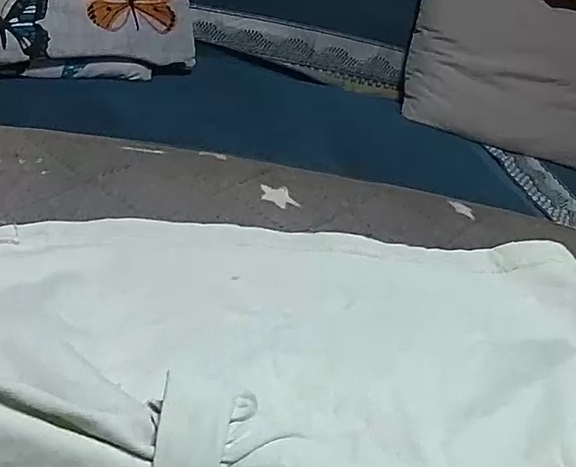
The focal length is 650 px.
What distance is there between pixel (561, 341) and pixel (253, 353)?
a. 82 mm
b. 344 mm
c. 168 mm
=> c. 168 mm
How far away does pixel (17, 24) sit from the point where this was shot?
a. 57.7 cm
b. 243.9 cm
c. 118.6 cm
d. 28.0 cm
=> c. 118.6 cm
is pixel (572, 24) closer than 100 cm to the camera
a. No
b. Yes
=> a. No
